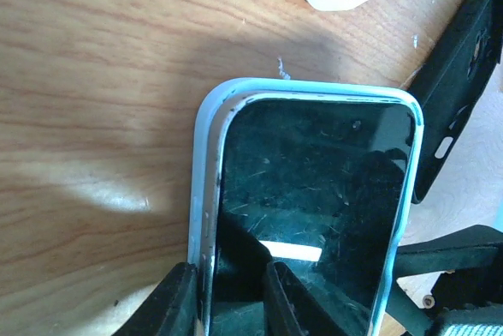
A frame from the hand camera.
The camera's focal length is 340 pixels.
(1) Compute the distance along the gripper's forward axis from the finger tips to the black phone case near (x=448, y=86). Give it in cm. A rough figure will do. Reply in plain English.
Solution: 14 centimetres along the approach axis.
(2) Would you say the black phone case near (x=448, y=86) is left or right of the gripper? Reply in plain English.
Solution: I'd say right.
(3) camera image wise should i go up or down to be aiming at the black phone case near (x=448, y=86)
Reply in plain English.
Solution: Looks like up.
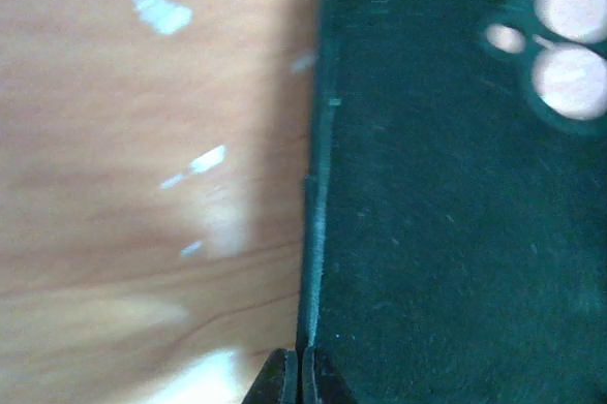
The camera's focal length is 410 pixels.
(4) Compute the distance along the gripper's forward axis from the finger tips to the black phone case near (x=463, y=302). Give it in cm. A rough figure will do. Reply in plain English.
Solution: 3 centimetres along the approach axis.
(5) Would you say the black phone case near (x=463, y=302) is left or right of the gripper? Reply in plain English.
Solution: I'd say right.
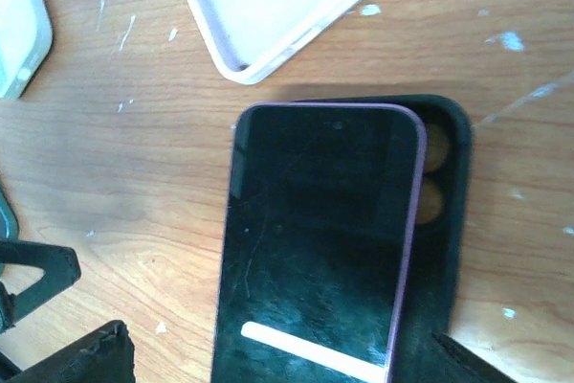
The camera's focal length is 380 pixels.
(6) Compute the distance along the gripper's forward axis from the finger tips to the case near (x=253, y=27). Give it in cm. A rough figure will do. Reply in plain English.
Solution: 11 centimetres along the approach axis.
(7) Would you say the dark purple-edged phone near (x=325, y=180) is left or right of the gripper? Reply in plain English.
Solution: I'd say right.
